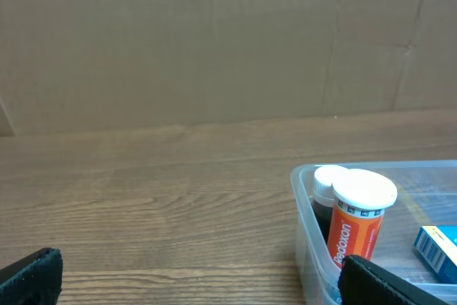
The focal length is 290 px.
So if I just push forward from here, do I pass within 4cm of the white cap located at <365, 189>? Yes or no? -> No.
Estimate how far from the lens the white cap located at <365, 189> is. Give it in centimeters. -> 16.6
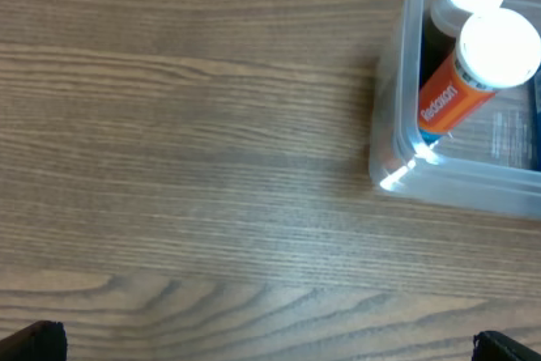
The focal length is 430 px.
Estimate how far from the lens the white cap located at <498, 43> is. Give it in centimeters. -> 17.1
